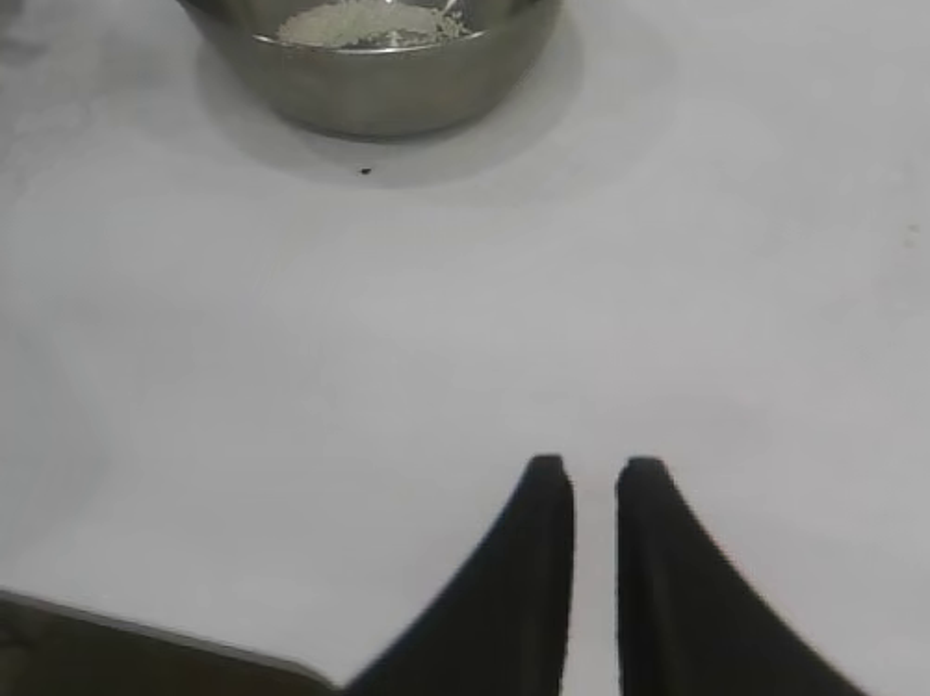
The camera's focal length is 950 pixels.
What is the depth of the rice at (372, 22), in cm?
52.8
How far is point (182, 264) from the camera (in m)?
0.427
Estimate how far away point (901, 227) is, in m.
0.470
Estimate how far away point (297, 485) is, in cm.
36.1
